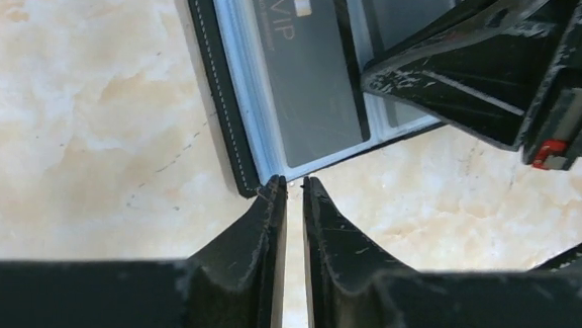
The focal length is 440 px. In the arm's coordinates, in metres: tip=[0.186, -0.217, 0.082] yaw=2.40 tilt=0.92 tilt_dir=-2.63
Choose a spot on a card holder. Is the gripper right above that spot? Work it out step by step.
Card holder: pixel (348, 3)
Going straight down, the gripper lands at: (246, 171)
Gap right in the image ≈ 0.052 m
Gap up in the image ≈ 0.083 m
Image right, in the arm's axes = (cos(yaw), sin(yaw)) = (cos(2.40), sin(2.40)) = (-0.737, 0.675)
Image up, in the arm's axes = (-sin(yaw), cos(yaw)) = (-0.675, -0.737)
Move = gap right * image right + gap up * image up = 0.052 * (-0.737, 0.675) + 0.083 * (-0.675, -0.737) = (-0.094, -0.026) m
New position = tip + move = (0.186, -0.217) + (-0.094, -0.026) = (0.092, -0.243) m
Distance to move = sqrt((-0.094)^2 + (-0.026)^2) = 0.098 m
Lined up (within 0.02 m)? 0.098 >= 0.02, so no
